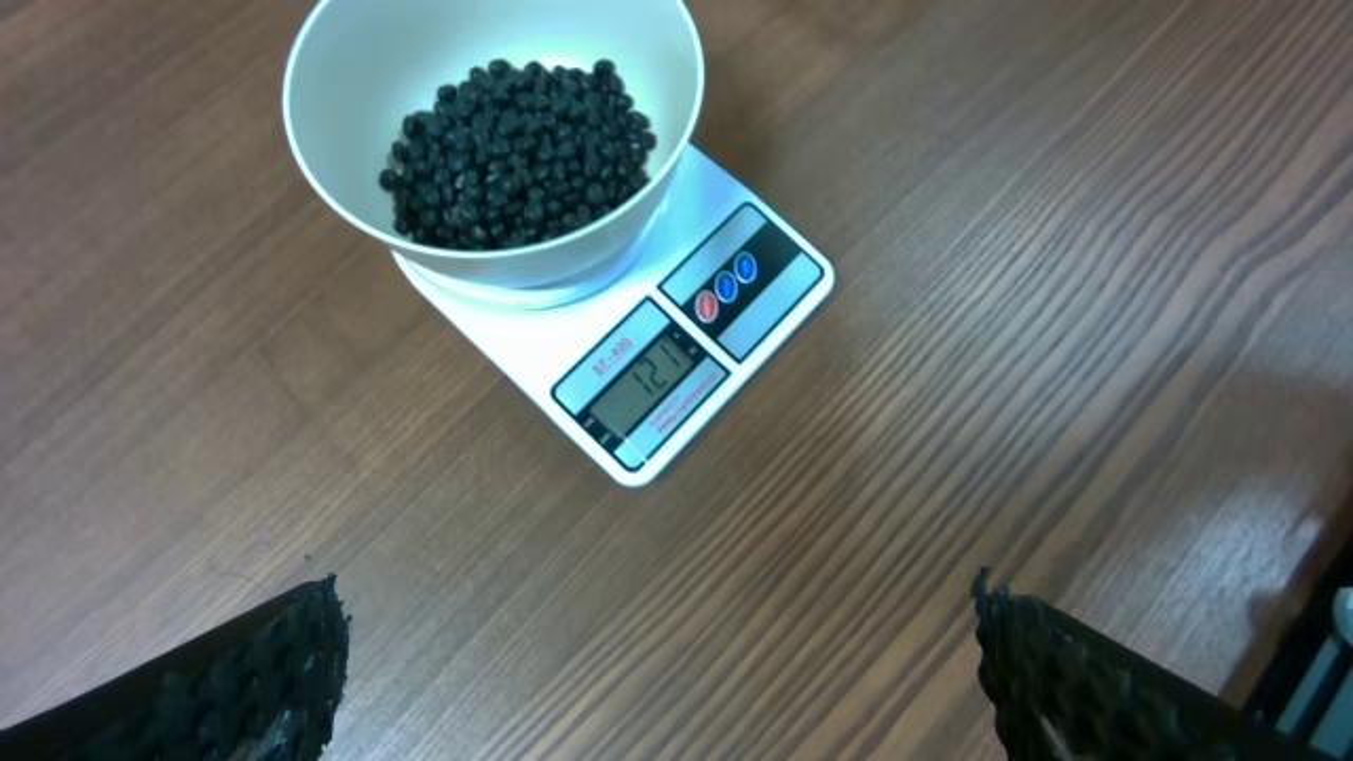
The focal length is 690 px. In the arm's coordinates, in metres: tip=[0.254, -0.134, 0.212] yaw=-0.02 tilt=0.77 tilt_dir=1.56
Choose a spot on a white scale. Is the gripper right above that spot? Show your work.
White scale: at (631, 345)
Going straight down, the gripper lands at: (683, 612)
Error right in the image ≈ -0.025 m
Error up in the image ≈ 0.121 m
Image right, in the arm's axes = (cos(yaw), sin(yaw)) = (cos(-0.02), sin(-0.02)) = (1.000, -0.020)
Image up, in the arm's axes = (-sin(yaw), cos(yaw)) = (0.020, 1.000)
Move = error right × image right + error up × image up = -0.025 × (1.000, -0.020) + 0.121 × (0.020, 1.000) = (-0.023, 0.121) m
Target = tip + move = (0.254, -0.134) + (-0.023, 0.121) = (0.231, -0.013) m
Length of the move = √((-0.023)² + 0.121²) = 0.123 m
Lined up (within 0.02 m)? 0.123 ≥ 0.02, so no
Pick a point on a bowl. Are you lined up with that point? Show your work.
Bowl: at (383, 49)
Going straight down, the gripper lands at: (683, 612)
Error right in the image ≈ -0.137 m
Error up in the image ≈ 0.243 m
Image right, in the arm's axes = (cos(yaw), sin(yaw)) = (cos(-0.02), sin(-0.02)) = (1.000, -0.020)
Image up, in the arm's axes = (-sin(yaw), cos(yaw)) = (0.020, 1.000)
Move = error right × image right + error up × image up = -0.137 × (1.000, -0.020) + 0.243 × (0.020, 1.000) = (-0.132, 0.246) m
Target = tip + move = (0.254, -0.134) + (-0.132, 0.246) = (0.122, 0.112) m
Length of the move = √((-0.132)² + 0.246²) = 0.279 m
Lined up (within 0.02 m)? 0.279 ≥ 0.02, so no
